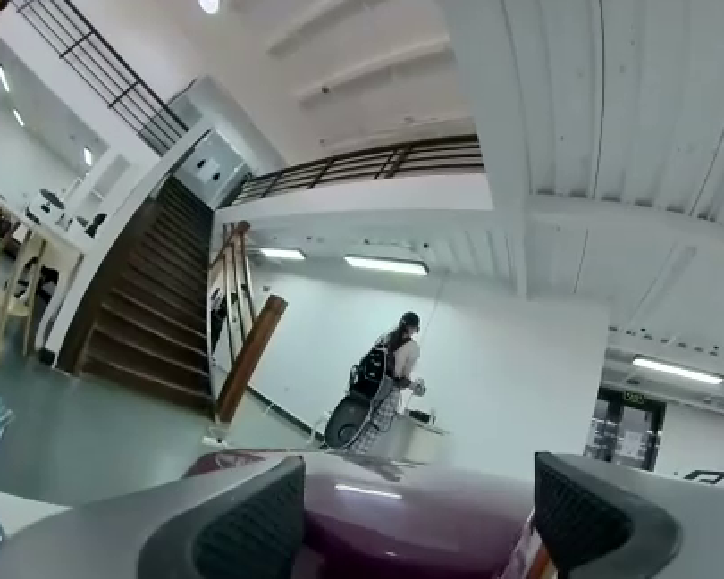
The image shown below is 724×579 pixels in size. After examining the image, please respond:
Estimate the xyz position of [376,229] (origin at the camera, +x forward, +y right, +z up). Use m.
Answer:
(3.269, 0.159, 0.723)

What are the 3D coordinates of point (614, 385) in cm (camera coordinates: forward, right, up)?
(278.9, 374.2, -137.3)

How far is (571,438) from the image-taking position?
5.559 feet

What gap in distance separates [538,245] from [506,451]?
195.3 centimetres

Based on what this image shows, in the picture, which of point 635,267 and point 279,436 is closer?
point 635,267

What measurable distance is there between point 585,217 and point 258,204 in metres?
4.310

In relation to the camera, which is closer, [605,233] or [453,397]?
[605,233]

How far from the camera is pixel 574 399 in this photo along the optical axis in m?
1.847

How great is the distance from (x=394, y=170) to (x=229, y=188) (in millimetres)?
5301

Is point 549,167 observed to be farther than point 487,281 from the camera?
No

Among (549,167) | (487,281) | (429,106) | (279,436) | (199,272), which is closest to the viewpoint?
(549,167)

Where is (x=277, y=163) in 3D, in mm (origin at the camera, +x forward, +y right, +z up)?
(6807, -2199, 3210)

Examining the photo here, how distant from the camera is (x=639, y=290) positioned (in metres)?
1.740

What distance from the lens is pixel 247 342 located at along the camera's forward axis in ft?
8.198

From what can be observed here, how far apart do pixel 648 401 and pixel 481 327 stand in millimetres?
3811

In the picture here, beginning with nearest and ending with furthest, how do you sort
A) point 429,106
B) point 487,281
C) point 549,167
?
point 549,167 → point 487,281 → point 429,106

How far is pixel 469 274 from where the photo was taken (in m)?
3.144

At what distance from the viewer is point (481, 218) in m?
1.947

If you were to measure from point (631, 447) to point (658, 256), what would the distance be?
3.804 metres

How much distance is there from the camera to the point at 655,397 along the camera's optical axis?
8.048ft

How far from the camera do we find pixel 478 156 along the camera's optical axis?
249.6 centimetres

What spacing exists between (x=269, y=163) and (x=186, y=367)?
6008 mm

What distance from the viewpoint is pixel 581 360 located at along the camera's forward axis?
198.0cm
